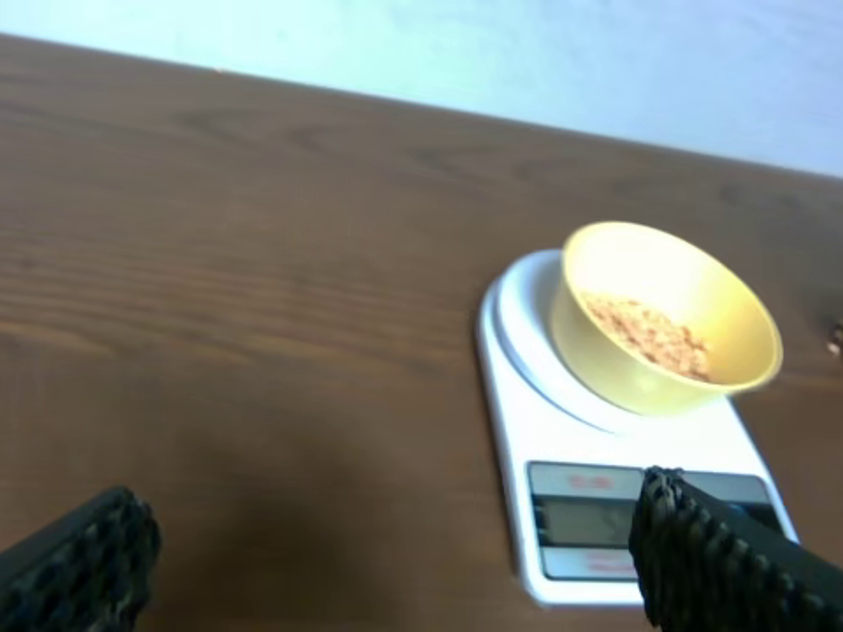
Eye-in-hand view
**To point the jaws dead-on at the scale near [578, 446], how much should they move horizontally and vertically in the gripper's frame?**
9.4 cm to the right / 11.5 cm down

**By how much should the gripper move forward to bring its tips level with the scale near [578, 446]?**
16.1 cm

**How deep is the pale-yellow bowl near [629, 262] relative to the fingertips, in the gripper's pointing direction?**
25.5 cm

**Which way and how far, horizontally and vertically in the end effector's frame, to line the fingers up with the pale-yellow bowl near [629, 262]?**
14.3 cm to the right / 5.0 cm down

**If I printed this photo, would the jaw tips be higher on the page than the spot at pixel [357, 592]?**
yes

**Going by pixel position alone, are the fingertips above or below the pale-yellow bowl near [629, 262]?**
below

